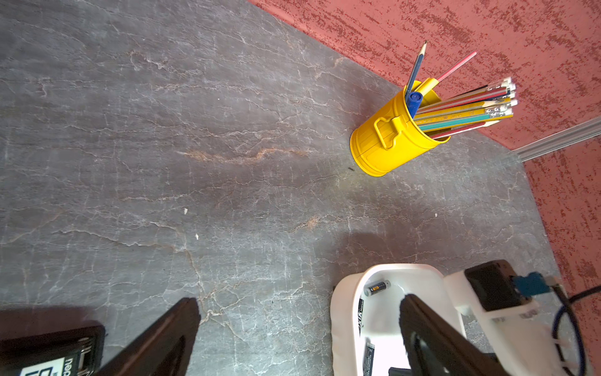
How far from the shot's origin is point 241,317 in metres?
0.219

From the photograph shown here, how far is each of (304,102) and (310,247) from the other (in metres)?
0.220

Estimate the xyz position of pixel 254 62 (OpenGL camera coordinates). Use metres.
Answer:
(-0.070, 0.186, -0.337)

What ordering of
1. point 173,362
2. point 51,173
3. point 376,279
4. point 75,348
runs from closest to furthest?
point 173,362 < point 75,348 < point 51,173 < point 376,279

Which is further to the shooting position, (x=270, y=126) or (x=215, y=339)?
(x=270, y=126)

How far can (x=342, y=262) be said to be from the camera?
28.9cm

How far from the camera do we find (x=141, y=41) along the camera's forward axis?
269 millimetres

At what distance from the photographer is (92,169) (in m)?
0.207

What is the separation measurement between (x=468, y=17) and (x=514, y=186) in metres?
0.453

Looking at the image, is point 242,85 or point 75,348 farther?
point 242,85

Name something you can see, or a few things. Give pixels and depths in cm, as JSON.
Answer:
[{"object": "box", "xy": [344, 293], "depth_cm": 23.1}, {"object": "yellow pencil cup", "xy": [390, 139], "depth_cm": 29.2}]

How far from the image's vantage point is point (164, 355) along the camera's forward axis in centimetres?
7.4

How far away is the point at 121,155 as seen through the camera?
22.0 cm

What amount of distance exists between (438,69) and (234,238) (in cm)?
55.7

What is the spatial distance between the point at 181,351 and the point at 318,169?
0.868ft

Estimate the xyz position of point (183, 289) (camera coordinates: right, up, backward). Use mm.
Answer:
(-112, -95, -207)

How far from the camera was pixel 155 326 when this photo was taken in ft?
0.247

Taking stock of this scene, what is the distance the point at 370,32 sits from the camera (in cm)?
42.9
